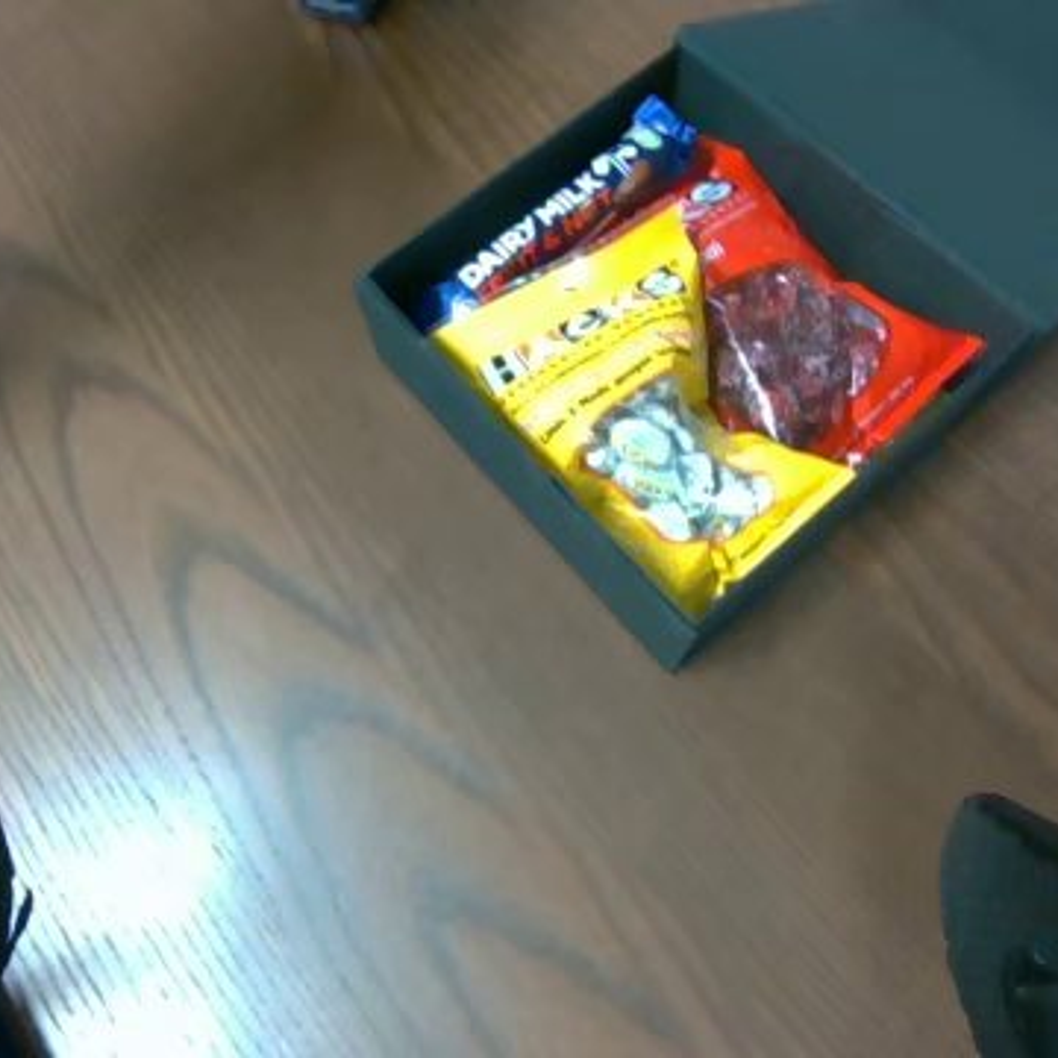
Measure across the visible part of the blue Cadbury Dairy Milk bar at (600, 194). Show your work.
Physical span ≈ 13.0 cm
Opposite edges: (466, 313), (684, 121)
Span in pixels = √((684 - 466)² + (313 - 121)²) = 290 px
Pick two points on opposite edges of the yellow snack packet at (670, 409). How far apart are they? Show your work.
Physical span ≈ 14.1 cm
Opposite edges: (552, 269), (779, 539)
Span in pixels = √((779 - 552)² + (539 - 269)²) = 353 px
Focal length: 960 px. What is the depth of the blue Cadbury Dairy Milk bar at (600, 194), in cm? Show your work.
Distance from the camera = focal length · physical span / span in pixels = 960 · 13.0 / 290 = 43.0 cm
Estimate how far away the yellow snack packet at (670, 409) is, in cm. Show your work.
Distance from the camera = focal length · physical span / span in pixels = 960 · 14.1 / 353 = 38.3 cm
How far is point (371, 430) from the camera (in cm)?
45.5
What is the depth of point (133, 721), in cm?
41.9
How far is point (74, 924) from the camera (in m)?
0.392
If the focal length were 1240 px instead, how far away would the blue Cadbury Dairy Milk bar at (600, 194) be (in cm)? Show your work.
Distance from the camera = focal length · physical span / span in pixels = 1240 · 13.0 / 290 = 55.6 cm
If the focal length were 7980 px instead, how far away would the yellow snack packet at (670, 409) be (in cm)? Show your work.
Distance from the camera = focal length · physical span / span in pixels = 7980 · 14.1 / 353 = 318.7 cm
